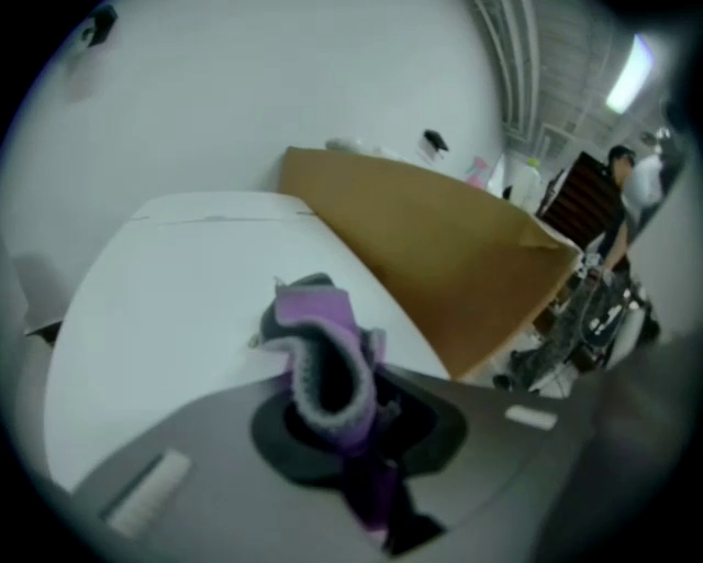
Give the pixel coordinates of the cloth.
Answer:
(324, 357)

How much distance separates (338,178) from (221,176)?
445 millimetres

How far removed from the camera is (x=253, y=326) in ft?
0.396

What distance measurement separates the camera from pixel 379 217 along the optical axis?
0.895 feet

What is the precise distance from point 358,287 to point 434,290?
114 millimetres

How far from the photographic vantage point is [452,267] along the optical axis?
0.204m

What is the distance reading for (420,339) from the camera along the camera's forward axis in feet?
0.544

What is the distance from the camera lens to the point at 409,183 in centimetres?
22.8

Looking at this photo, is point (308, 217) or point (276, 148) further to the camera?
point (276, 148)

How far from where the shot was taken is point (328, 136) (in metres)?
0.559

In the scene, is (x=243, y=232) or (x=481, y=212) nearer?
(x=481, y=212)

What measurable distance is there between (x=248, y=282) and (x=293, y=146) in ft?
2.081

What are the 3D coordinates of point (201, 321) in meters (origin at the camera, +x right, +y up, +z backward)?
(-0.122, -0.033, -0.104)

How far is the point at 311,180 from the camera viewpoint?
1.318 feet

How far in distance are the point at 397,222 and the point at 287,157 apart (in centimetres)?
53.6

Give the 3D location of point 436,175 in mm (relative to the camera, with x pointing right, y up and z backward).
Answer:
(121, 152, -199)

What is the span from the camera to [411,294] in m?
0.253

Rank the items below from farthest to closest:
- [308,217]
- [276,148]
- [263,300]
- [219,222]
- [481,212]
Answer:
[276,148] → [308,217] → [219,222] → [481,212] → [263,300]
